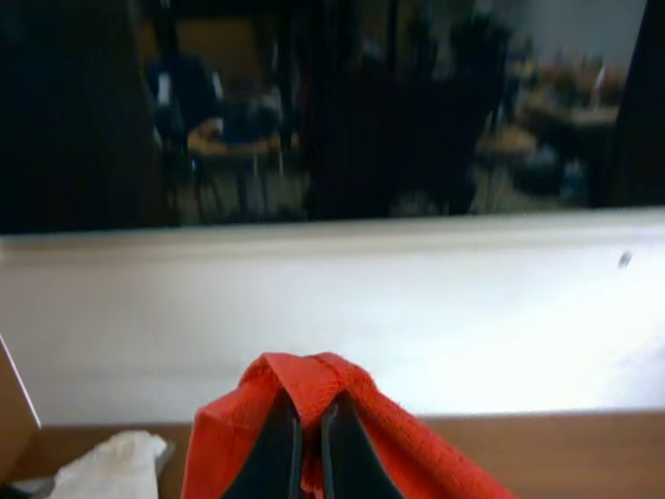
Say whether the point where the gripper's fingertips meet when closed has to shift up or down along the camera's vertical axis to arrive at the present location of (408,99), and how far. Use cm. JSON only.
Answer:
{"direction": "up", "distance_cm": 25.1}

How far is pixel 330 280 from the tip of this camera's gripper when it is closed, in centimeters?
62.3

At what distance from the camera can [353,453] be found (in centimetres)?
6.5

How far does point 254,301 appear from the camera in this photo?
732 mm

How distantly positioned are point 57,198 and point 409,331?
2.031 ft

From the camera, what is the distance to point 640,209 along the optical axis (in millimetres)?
732

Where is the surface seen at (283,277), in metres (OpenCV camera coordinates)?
(-0.079, 0.045, 0.713)

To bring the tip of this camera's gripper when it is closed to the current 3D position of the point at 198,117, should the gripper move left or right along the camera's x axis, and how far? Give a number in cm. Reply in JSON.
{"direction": "left", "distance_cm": 19.4}

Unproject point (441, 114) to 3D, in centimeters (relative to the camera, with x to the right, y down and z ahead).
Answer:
(15.8, -19.7, 66.2)

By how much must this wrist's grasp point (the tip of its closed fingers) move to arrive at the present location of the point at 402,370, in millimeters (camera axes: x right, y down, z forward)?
(128, 183, 713)

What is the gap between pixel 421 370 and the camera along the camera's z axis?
80.9 centimetres

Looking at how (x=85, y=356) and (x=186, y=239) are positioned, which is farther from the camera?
(x=85, y=356)

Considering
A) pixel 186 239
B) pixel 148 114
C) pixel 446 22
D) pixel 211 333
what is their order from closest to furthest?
pixel 446 22, pixel 148 114, pixel 186 239, pixel 211 333

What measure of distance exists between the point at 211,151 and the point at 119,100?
0.148 meters

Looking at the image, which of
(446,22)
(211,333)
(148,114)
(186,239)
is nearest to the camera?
(446,22)

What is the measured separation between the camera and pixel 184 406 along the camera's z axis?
0.838 m

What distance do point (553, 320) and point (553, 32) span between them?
0.446m

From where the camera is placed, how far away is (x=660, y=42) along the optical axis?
0.625 m

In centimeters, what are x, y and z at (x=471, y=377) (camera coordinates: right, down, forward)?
(25.1, 23.2, 82.1)

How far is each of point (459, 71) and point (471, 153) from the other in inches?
4.75

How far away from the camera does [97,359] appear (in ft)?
2.563

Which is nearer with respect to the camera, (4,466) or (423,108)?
(423,108)

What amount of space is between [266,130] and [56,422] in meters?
0.700

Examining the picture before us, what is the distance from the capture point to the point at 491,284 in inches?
28.76

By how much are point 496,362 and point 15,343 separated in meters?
0.845

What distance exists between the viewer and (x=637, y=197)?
72.5cm

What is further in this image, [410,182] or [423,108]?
[410,182]
